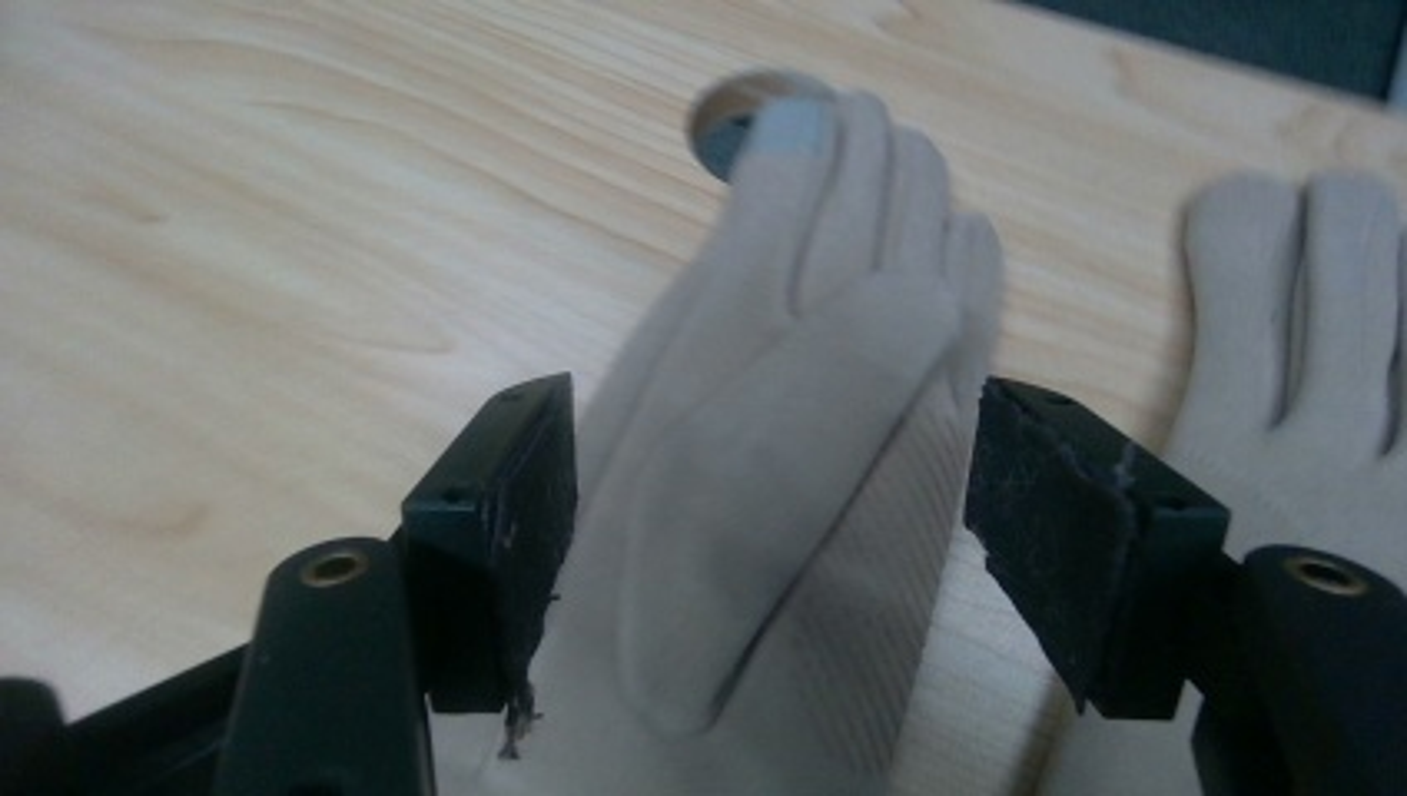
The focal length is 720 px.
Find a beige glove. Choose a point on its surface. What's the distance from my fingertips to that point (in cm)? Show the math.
Where the fingertips would meet: pixel (759, 439), depth ≈ 11.2 cm
Beige glove: pixel (725, 664), depth ≈ 13.2 cm
Forward = object depth - fingertip depth = 13.2 - 11.2 = 2.0 cm
Right of the fingertips ≈ -0.5 cm
Down from the fingertips ≈ 4.2 cm
Straight-line distance = sqrt(forward^2 + right^2 + down^2) = sqrt(2.0^2 + (-0.5)^2 + 4.2^2) = 4.7 cm
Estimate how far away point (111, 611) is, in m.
0.153
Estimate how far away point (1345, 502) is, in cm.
14.3
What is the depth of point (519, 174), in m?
0.206
